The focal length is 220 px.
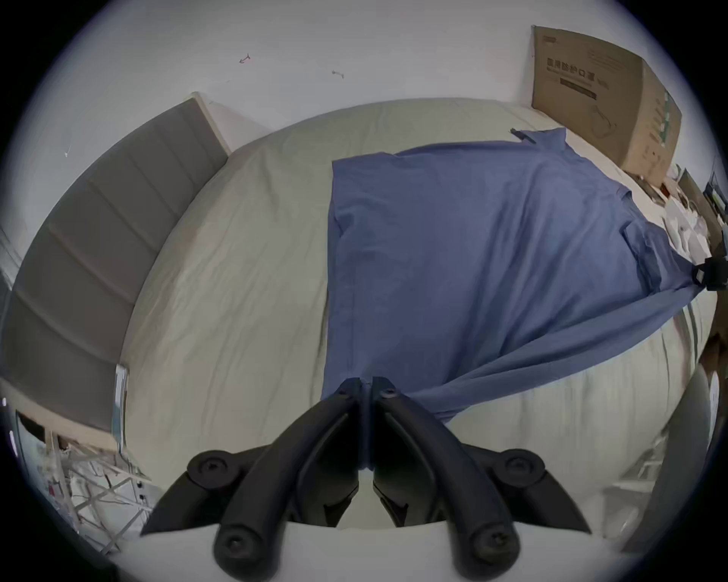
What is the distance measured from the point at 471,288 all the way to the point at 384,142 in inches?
14.73

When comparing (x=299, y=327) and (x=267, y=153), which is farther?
(x=267, y=153)

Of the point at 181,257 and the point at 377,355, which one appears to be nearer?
the point at 377,355

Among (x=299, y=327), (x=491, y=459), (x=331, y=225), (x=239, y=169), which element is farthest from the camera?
(x=239, y=169)

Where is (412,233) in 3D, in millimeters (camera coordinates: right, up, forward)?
(53, 65, 229)

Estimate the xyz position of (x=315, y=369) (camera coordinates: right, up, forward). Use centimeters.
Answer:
(-4.4, -6.9, 18.3)

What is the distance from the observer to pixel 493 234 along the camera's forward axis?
8.04 inches

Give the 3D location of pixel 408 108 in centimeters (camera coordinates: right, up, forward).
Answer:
(14.4, 60.5, 53.3)

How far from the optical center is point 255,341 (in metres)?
0.211

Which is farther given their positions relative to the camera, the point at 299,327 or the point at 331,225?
the point at 331,225

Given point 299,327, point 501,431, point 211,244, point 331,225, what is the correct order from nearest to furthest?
point 501,431 < point 299,327 < point 331,225 < point 211,244

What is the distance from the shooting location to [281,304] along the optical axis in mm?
224

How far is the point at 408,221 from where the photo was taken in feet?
0.787

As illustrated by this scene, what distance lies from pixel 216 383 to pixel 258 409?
0.071 metres

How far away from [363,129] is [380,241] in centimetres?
43.0

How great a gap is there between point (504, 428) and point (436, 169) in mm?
331

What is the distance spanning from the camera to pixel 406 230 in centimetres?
23.3

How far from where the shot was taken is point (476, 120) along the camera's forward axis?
0.415 meters

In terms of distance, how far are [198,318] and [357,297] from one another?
23.5cm

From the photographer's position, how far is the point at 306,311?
21.3 cm

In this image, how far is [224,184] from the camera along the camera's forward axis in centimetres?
48.3

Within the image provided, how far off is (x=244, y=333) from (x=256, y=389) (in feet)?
0.220

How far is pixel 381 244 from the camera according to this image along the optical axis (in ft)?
0.756
